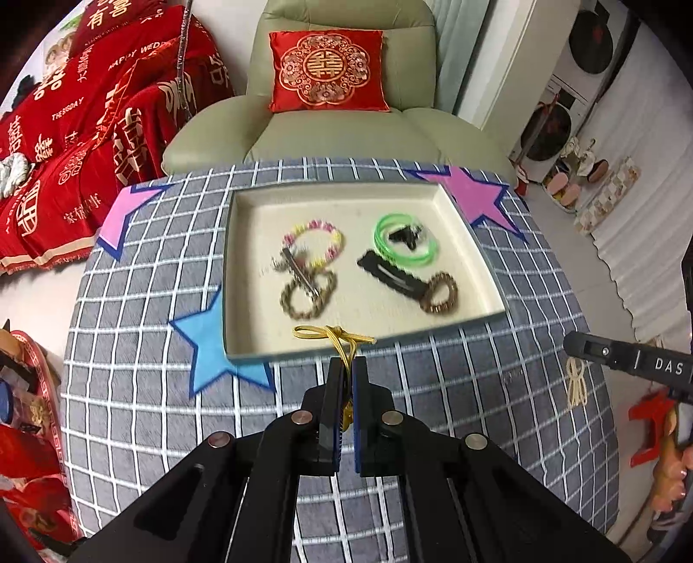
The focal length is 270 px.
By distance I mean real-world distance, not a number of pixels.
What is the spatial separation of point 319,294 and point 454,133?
29.04 inches

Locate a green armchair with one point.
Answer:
[347,130]

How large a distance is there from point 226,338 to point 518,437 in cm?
31.5

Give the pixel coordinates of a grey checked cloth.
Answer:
(477,412)

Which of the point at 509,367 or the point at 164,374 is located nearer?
the point at 164,374

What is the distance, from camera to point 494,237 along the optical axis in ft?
1.194

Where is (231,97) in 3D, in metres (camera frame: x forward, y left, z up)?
(1.029, 0.634, 1.065)

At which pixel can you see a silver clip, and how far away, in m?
[299, 273], 0.264 m

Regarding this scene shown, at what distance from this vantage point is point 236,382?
220 millimetres

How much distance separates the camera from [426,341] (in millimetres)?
265

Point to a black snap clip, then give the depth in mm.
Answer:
[392, 275], 287 mm

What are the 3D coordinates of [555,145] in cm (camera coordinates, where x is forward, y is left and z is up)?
(125.5, -147.6, 108.0)

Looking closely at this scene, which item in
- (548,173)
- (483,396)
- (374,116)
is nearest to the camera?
(483,396)

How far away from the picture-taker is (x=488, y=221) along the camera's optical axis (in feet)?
1.255

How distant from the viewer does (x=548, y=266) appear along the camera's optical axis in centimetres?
35.8

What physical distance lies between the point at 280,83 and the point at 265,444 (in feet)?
3.214

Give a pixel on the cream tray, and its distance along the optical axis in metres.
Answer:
(260, 208), 0.321 metres

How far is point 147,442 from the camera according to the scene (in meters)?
0.171

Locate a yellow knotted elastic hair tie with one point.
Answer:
(334, 336)

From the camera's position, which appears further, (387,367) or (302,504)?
(387,367)

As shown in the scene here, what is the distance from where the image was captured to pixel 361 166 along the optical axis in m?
0.397

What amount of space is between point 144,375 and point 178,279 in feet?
0.377

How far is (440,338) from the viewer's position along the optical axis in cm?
26.9
